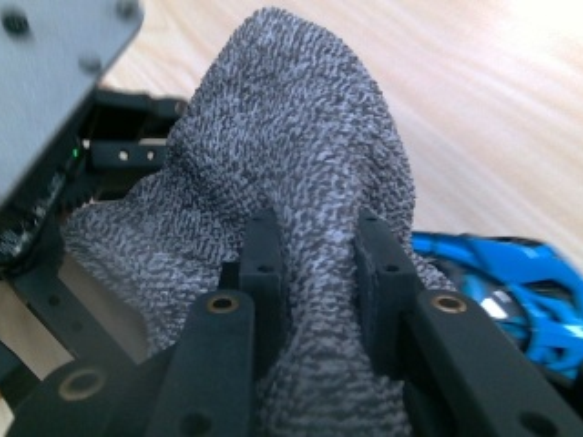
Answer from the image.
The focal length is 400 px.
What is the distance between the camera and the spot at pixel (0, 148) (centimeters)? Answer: Close to 7 centimeters.
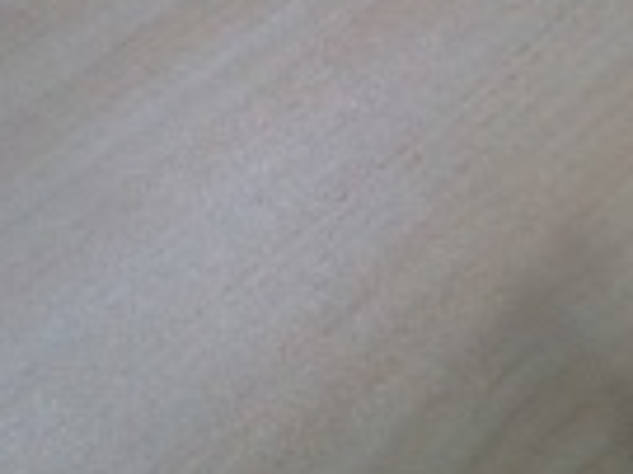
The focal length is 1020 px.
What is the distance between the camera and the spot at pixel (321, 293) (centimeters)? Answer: Close to 11 centimeters.
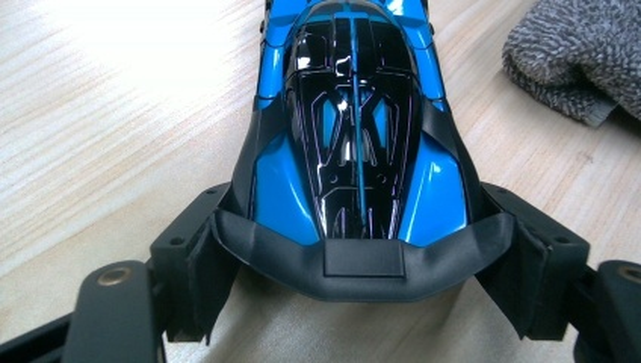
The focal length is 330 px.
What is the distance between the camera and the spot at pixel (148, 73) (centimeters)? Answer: Close to 15 centimeters.
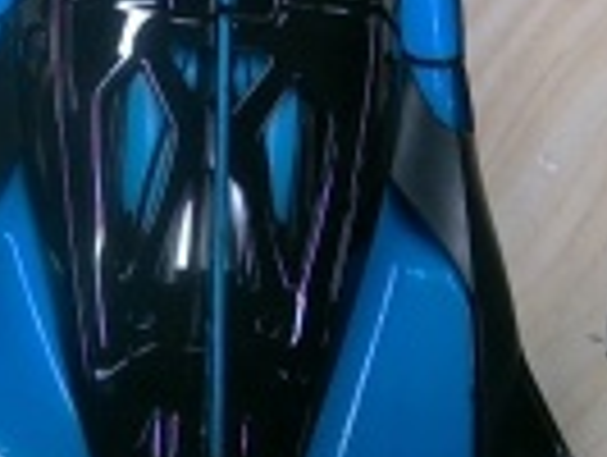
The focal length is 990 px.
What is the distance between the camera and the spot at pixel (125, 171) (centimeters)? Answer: Close to 8 centimeters.
